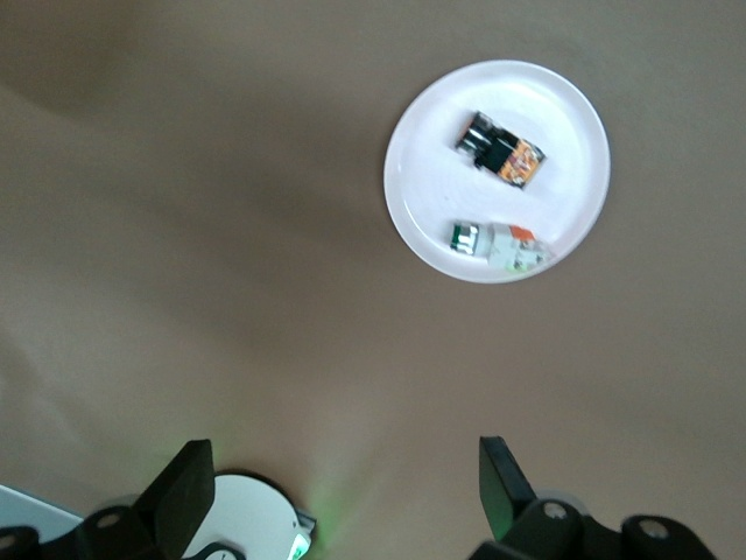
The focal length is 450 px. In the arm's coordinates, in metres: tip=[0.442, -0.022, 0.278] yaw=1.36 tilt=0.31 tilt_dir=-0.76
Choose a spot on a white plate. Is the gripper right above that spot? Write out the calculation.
White plate: at (436, 189)
Spot straight below the gripper: (409, 239)
Error right in the image: about 0.022 m
Error up in the image: about 0.044 m
Image right, in the arm's axes = (cos(yaw), sin(yaw)) = (cos(1.36), sin(1.36)) = (0.209, 0.978)
Image up, in the arm's axes = (-sin(yaw), cos(yaw)) = (-0.978, 0.209)
Move = error right * image right + error up * image up = 0.022 * (0.209, 0.978) + 0.044 * (-0.978, 0.209) = (-0.038, 0.031) m
New position = tip + move = (0.442, -0.022) + (-0.038, 0.031) = (0.404, 0.009) m
Length of the move = sqrt((-0.038)^2 + 0.031^2) = 0.049 m
Lined up (within 0.02 m)? 0.049 >= 0.02, so no
